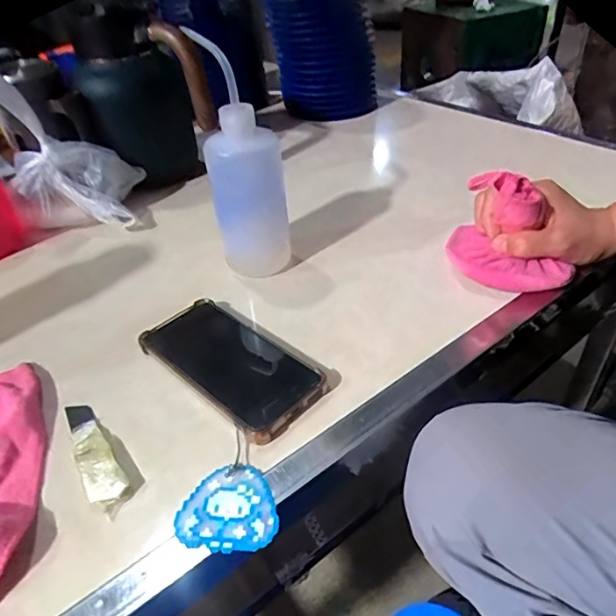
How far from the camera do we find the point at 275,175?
47.8 centimetres

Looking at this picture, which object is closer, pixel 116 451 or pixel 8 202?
pixel 116 451

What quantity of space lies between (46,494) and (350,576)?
0.519 m

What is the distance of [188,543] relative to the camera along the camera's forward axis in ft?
0.981

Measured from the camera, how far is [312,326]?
1.465ft

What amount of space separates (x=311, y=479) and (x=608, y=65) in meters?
1.980

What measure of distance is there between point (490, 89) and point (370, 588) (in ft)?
3.892

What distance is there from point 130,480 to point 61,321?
0.214 metres

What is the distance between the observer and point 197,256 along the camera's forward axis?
55.0 centimetres

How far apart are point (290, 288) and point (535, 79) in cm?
91.4

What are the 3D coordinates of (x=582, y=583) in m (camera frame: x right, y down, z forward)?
(0.177, 0.177, 0.318)

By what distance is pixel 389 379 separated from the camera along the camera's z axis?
39.2cm

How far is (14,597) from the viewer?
0.280 m

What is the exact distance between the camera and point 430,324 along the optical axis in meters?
0.440

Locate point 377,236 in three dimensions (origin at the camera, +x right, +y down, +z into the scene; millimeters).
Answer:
(80, -83, 568)

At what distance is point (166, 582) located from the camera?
0.283 metres

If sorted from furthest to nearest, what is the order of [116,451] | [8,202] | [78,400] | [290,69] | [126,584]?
1. [290,69]
2. [8,202]
3. [78,400]
4. [116,451]
5. [126,584]

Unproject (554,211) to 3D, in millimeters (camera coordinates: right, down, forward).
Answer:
(225, -88, 450)

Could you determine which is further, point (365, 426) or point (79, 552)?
point (365, 426)

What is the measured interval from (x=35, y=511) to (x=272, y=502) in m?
0.154

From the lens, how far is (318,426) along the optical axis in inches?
14.29

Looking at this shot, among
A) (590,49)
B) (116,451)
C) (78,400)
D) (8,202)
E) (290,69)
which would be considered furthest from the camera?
(590,49)
